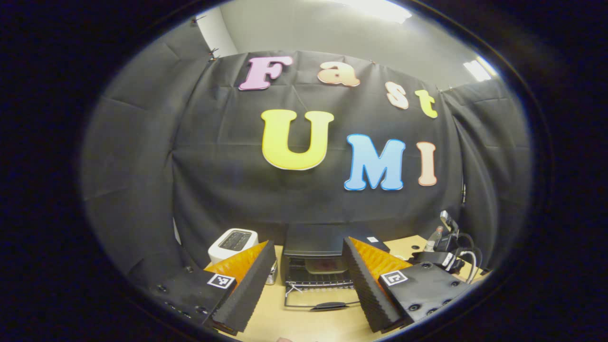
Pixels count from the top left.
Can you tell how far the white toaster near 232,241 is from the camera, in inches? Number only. 17.5
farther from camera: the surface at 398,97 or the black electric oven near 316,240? surface at 398,97
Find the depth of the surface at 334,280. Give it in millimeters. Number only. 411
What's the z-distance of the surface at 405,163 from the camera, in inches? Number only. 28.8
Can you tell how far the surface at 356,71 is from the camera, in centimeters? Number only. 69.1
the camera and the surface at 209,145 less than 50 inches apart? yes
